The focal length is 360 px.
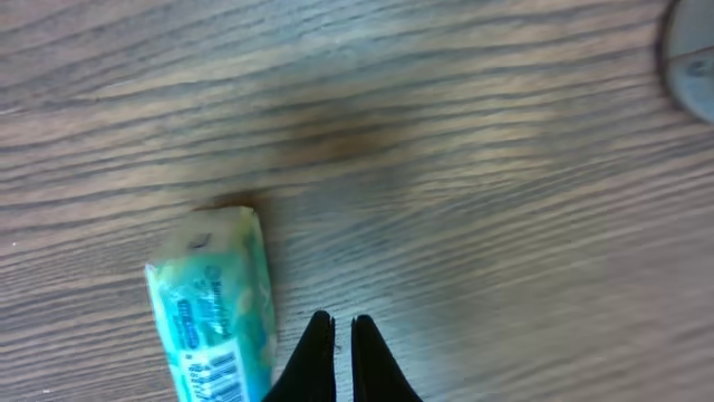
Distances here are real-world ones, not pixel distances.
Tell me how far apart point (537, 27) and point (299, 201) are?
112 millimetres

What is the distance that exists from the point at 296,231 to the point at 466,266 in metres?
0.07

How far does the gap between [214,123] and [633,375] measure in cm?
22.8

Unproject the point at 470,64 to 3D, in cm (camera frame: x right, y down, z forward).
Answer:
(4.4, -5.1, 13.6)

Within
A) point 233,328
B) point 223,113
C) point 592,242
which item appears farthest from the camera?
point 592,242

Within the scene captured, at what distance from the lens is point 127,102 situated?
0.434ft

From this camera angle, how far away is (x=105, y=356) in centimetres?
16.0

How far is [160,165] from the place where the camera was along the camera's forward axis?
0.457 feet

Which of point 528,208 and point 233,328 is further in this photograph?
point 528,208

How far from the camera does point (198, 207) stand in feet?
0.47

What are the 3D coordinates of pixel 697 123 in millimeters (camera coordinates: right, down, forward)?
(140, -31, 146)

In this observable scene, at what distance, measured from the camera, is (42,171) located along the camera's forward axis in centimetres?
13.7

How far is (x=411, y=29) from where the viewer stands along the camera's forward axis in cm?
13.1

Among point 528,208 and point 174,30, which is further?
point 528,208

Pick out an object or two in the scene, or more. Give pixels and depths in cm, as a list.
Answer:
- barcode [219, 374]: 11.2 cm
- packet [212, 318]: 10.9 cm

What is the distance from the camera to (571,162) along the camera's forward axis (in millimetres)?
148

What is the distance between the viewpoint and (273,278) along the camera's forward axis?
15.5 centimetres

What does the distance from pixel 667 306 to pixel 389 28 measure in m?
0.18
